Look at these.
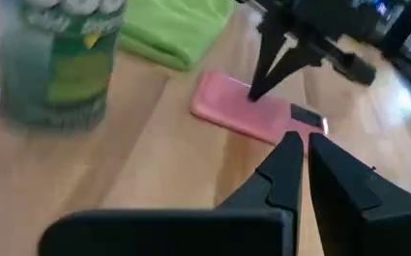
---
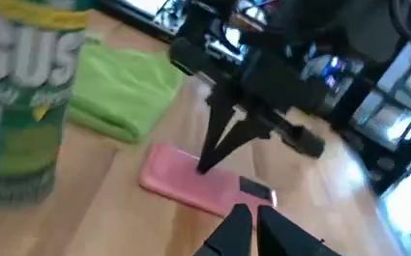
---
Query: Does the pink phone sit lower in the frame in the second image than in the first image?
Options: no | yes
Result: yes
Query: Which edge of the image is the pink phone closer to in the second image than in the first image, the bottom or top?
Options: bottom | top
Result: bottom
